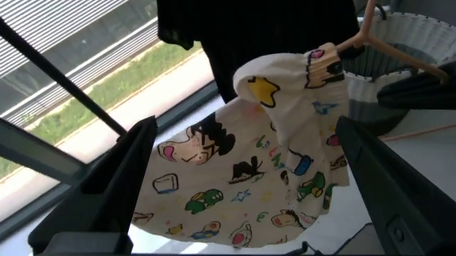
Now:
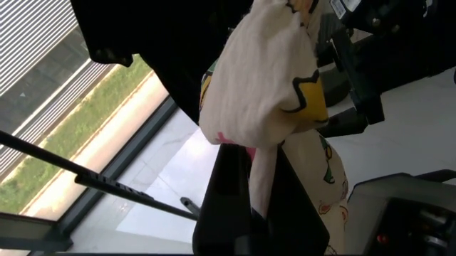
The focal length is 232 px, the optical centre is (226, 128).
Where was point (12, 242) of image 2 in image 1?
[49, 170]
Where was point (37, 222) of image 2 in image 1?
[70, 159]
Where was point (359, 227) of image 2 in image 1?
out of view
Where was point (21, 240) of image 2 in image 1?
[55, 171]
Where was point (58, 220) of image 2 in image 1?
[87, 163]
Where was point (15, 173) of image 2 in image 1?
[60, 109]
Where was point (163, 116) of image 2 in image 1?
[201, 97]
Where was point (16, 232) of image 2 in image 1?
[53, 162]
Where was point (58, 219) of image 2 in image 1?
[87, 163]
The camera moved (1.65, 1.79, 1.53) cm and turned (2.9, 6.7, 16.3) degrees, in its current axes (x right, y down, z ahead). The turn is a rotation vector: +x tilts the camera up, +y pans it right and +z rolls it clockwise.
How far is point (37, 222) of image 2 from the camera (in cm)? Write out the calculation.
Match in image 1: (70, 159)
Lens distortion: small
Without the rotation = (70, 159) rotated by (-2.9, -6.7, -16.3) degrees = (44, 226)
Parallax in x = 44 - 37 = 7 px, too small to triangulate
Depth ≈ 88.9 cm
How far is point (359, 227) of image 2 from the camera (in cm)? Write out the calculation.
Match in image 1: out of view, so can't triangulate
Depth ≈ 64.0 cm
